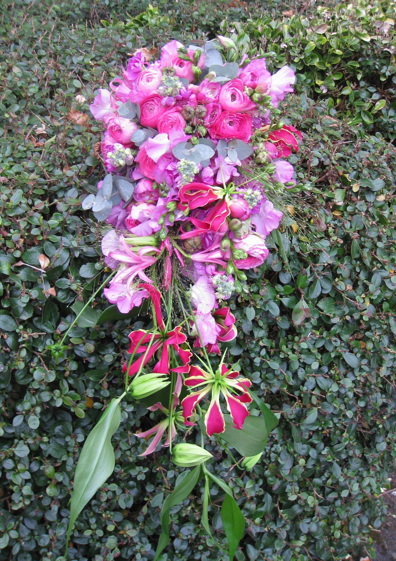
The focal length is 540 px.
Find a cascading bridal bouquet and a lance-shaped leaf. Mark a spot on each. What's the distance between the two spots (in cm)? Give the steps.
Cascading bridal bouquet: at (188, 253), depth ≈ 68.7 cm
Lance-shaped leaf: at (94, 462), depth ≈ 55.6 cm
Gap across the image ≈ 24.3 cm
Depth gap = 68.7 - 55.6 = 13.1 cm
Distance = √(gap across the image² + depth gap²) = √(24.3² + 13.1²) = 27.6 cm
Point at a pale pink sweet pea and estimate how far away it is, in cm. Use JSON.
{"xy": [203, 296], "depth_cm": 65.4}
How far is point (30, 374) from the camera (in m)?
0.712
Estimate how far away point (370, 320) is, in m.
0.890
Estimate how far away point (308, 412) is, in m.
0.842
